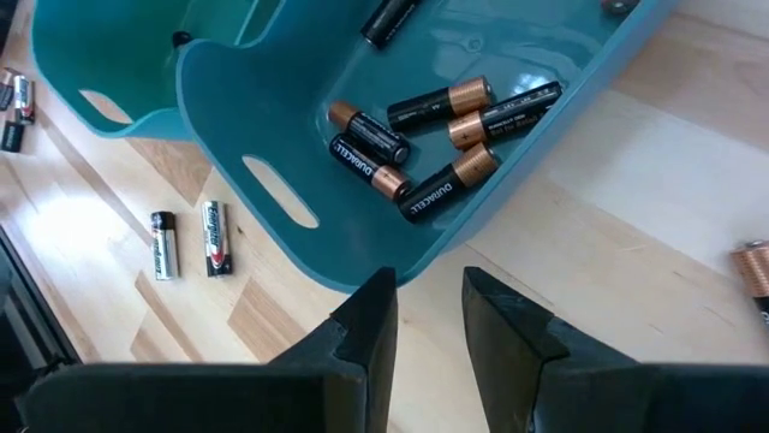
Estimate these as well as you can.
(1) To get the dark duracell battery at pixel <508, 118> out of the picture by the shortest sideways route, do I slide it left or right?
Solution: right
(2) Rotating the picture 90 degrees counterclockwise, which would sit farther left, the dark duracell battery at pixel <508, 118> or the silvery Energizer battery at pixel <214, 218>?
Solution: the dark duracell battery
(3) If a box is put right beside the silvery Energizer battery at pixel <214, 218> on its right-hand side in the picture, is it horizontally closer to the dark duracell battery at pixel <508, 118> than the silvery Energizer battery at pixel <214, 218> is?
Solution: yes
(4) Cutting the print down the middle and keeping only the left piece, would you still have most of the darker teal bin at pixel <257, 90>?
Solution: yes
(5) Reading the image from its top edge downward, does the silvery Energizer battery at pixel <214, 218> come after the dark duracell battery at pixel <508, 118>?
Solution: yes
